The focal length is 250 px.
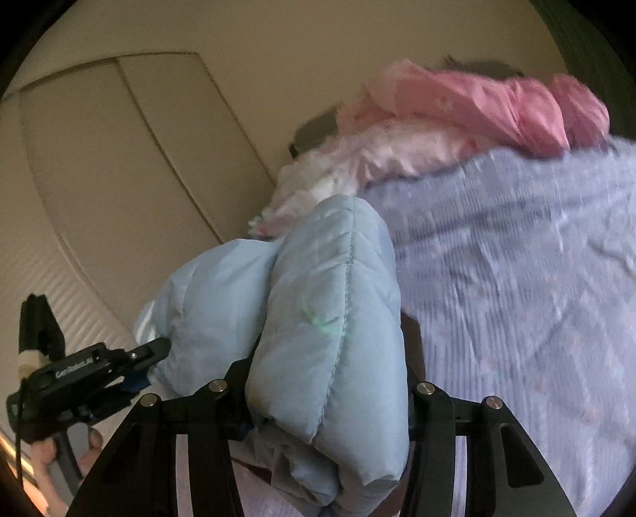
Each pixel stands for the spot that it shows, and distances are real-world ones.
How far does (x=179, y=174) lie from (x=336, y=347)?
5.413ft

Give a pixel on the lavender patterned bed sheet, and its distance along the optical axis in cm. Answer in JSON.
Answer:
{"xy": [517, 278], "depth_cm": 23.7}

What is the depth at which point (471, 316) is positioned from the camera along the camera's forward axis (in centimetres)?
24.4

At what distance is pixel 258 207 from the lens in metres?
1.89

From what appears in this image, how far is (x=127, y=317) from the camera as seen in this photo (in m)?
0.89

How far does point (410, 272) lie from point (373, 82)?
2.180ft

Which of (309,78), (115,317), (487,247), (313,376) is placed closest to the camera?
(313,376)

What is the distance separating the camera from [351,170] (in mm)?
646

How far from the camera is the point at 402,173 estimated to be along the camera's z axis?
572mm

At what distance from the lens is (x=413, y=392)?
0.07 meters

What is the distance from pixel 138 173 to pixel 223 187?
2.202ft

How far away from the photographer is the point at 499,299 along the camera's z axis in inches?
9.25

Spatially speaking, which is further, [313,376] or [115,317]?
[115,317]

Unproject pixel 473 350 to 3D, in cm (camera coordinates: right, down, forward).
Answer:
(15.8, 8.0, 21.2)

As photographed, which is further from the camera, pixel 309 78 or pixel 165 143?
pixel 309 78

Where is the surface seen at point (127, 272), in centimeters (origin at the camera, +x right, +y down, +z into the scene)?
(-96.1, -1.0, 93.7)

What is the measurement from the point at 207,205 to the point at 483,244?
1.58m

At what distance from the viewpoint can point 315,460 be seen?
0.06 meters
